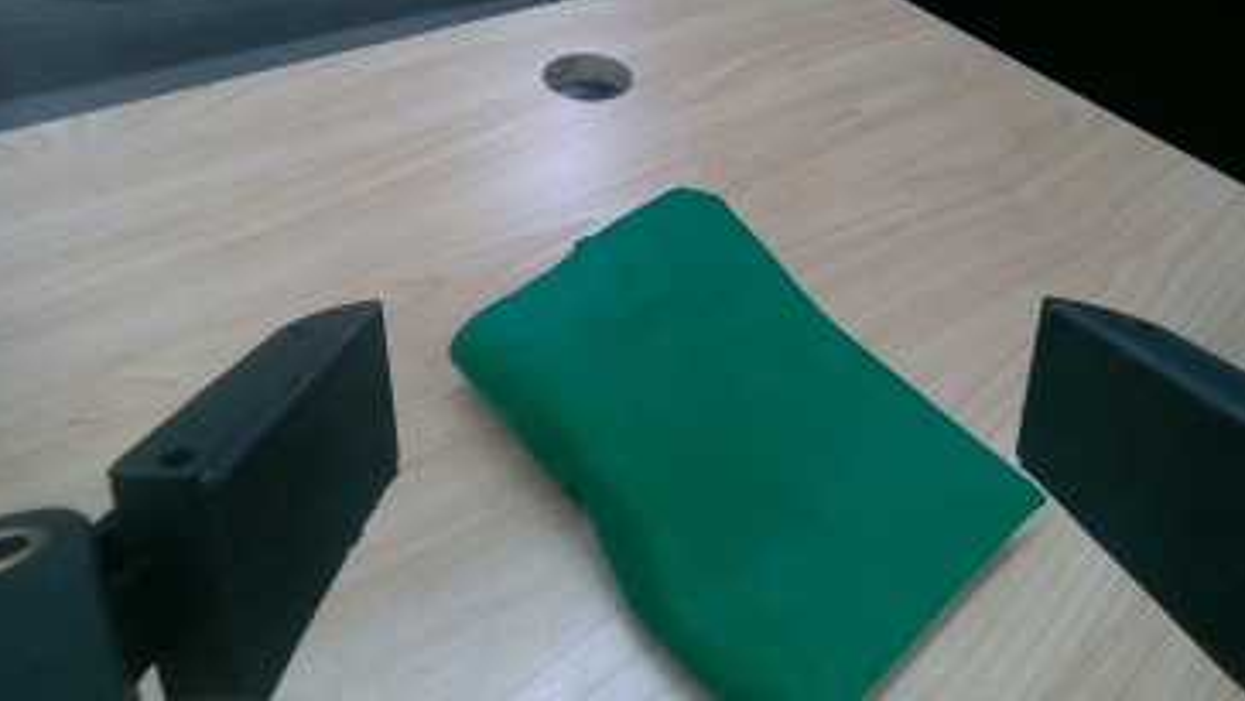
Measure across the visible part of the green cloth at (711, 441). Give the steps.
Physical size ≈ 15.5 cm
Edge pixels: (535, 280), (919, 631)
Size in the image = sqrt((919 - 535)^2 + (631 - 280)^2) = 520 px
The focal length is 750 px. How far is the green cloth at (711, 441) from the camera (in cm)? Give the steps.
Depth = focal length * physical size / size in the image = 750 * 15.5 / 520 = 22.4 cm
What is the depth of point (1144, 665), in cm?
21.3
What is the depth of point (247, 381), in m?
0.073
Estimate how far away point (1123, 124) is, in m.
0.418
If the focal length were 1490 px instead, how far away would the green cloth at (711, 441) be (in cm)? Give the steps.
Depth = focal length * physical size / size in the image = 1490 * 15.5 / 520 = 44.4 cm
